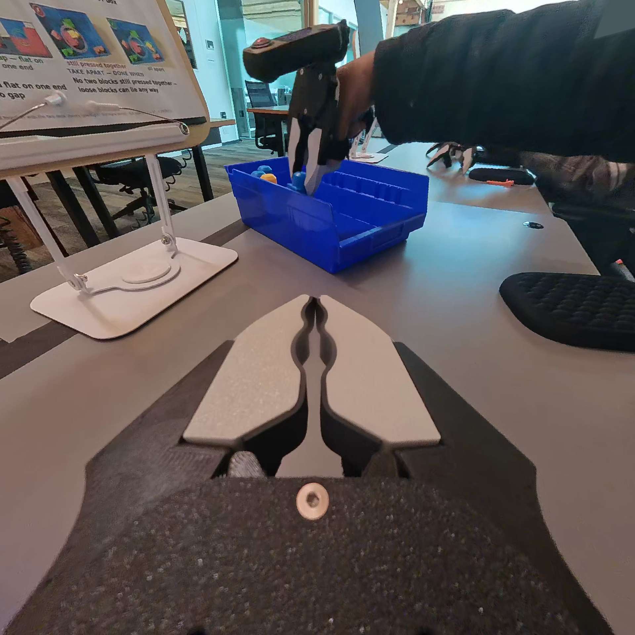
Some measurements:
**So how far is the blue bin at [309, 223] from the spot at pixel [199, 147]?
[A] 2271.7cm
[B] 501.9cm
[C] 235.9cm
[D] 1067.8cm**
C

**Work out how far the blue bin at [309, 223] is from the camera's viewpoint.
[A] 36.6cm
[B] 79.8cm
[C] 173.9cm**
A

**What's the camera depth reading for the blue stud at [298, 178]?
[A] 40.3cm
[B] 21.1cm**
A

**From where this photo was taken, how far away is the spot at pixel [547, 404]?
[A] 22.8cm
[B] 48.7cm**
A

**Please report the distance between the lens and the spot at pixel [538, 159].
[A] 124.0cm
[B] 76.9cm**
B

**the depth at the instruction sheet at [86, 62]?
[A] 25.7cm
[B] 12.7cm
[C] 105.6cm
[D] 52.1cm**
A

